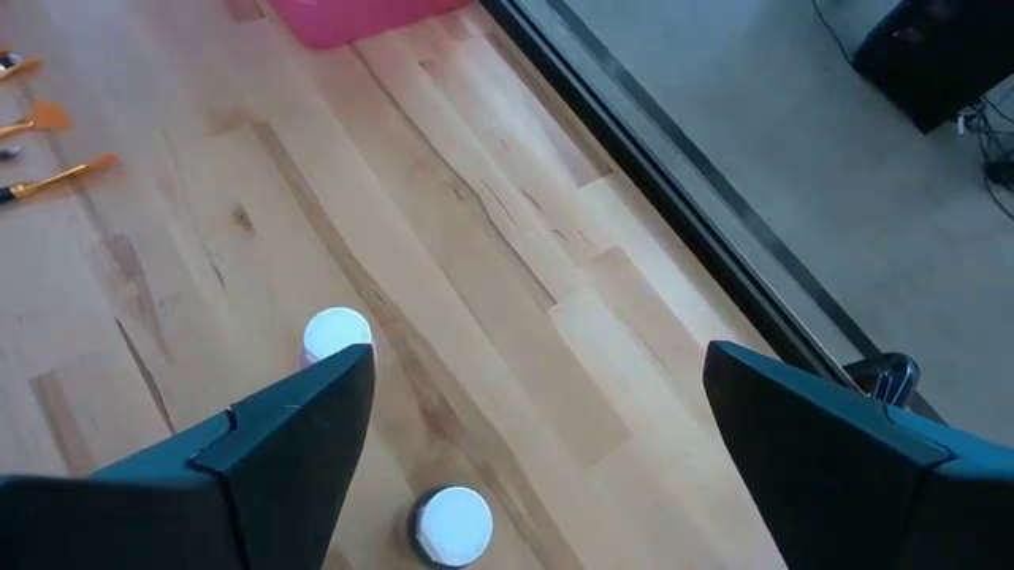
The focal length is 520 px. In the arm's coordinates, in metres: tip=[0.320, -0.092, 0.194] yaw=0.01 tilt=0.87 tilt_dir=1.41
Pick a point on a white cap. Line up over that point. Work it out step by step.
White cap: pixel (455, 516)
Going straight down, the gripper lands at: (450, 484)
Gap right in the picture ≈ -0.007 m
Gap up in the picture ≈ -0.022 m
Picture right, in the arm's axes = (cos(yaw), sin(yaw)) = (cos(0.01), sin(0.01)) = (1.000, 0.010)
Picture up, in the arm's axes = (-sin(yaw), cos(yaw)) = (-0.010, 1.000)
Move = gap right · picture right + gap up · picture up = -0.007 · (1.000, 0.010) + (-0.022) · (-0.010, 1.000) = (-0.007, -0.022) m
Goal = tip + move = (0.320, -0.092) + (-0.007, -0.022) = (0.313, -0.114) m
Distance to move = √((-0.007)² + (-0.022)²) = 0.023 m
Lined up before the move (within 0.02 m)? 0.023 ≥ 0.02, so no
